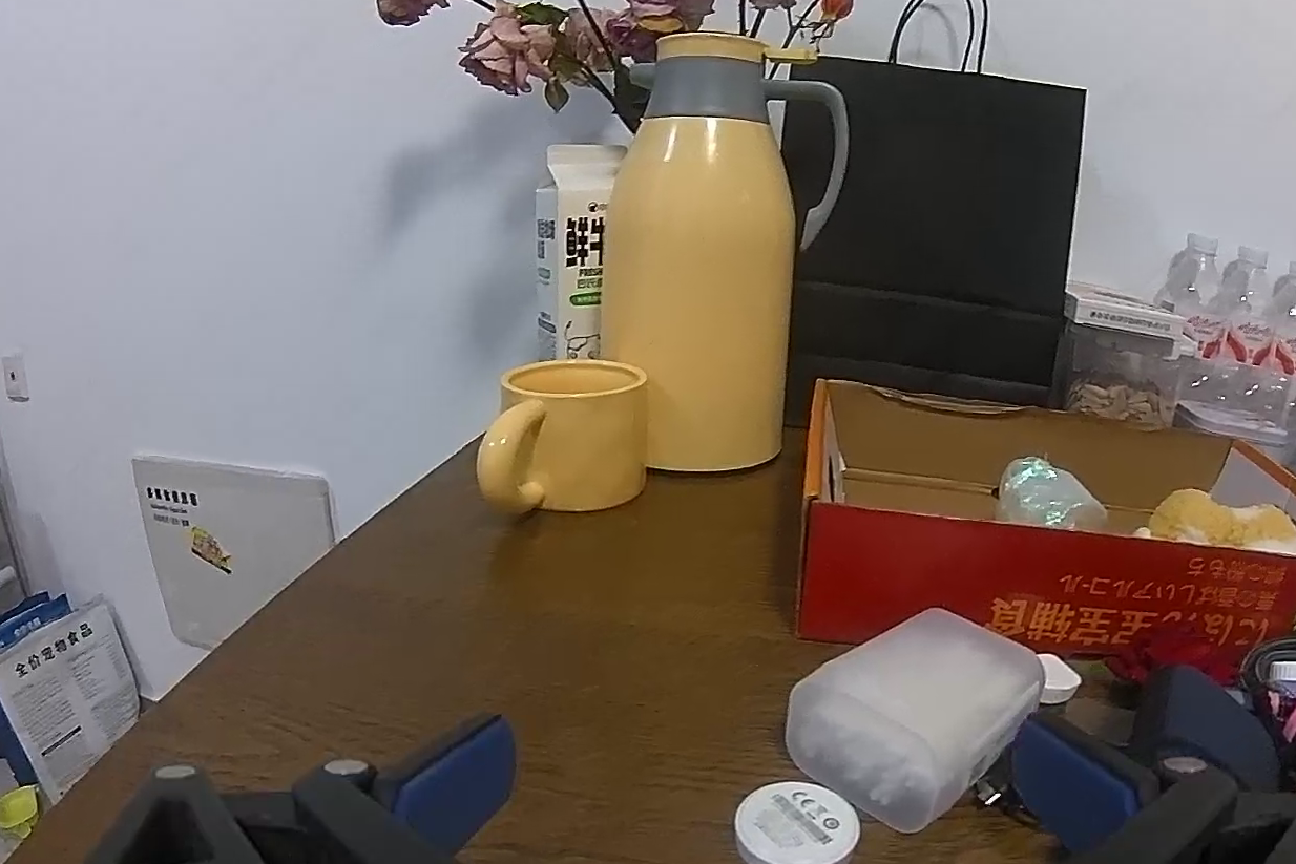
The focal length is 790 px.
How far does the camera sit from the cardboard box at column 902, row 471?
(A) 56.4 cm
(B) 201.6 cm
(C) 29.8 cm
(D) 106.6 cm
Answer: A
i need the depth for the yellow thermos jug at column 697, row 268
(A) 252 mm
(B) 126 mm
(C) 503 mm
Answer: C
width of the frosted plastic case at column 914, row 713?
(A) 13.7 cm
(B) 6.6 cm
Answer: B
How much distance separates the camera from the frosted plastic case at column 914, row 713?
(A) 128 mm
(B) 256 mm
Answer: B
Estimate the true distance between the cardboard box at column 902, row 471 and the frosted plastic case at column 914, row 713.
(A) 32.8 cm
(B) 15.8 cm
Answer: A
